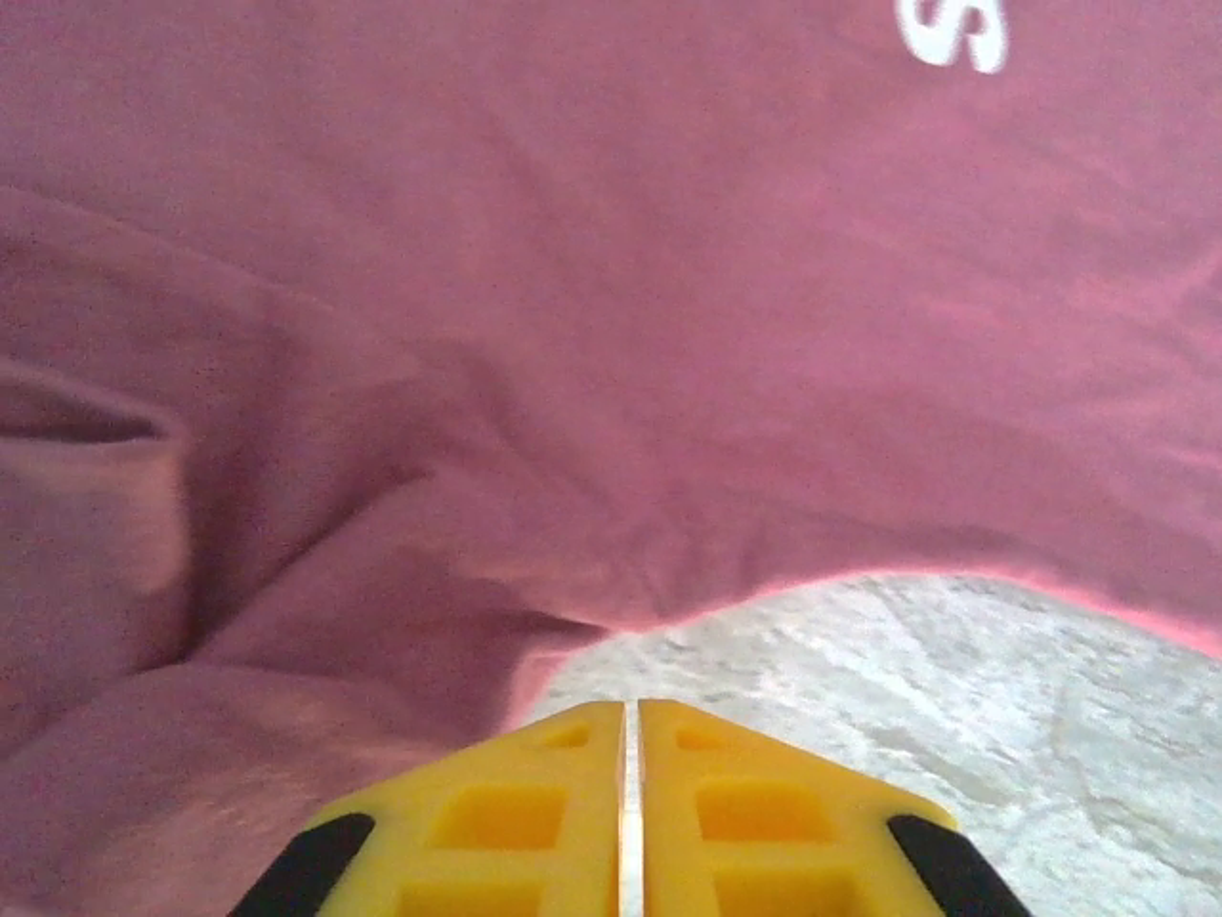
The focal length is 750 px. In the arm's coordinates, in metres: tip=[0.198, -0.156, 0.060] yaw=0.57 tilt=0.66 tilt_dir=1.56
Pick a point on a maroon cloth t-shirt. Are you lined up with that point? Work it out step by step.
Maroon cloth t-shirt: at (455, 342)
Spot straight below the gripper: (537, 679)
Error right in the picture ≈ -0.014 m
Error up in the picture ≈ 0.060 m
Picture right, in the arm's axes = (cos(yaw), sin(yaw)) = (cos(0.57), sin(0.57)) = (0.842, 0.540)
Picture up, in the arm's axes = (-sin(yaw), cos(yaw)) = (-0.540, 0.842)
Move = error right × picture right + error up × picture up = -0.014 × (0.842, 0.540) + 0.060 × (-0.540, 0.842) = (-0.044, 0.043) m
Target = tip + move = (0.198, -0.156) + (-0.044, 0.043) = (0.154, -0.113) m
Length of the move = √((-0.044)² + 0.043²) = 0.062 m
Lined up (within 0.02 m)? 0.062 ≥ 0.02, so no
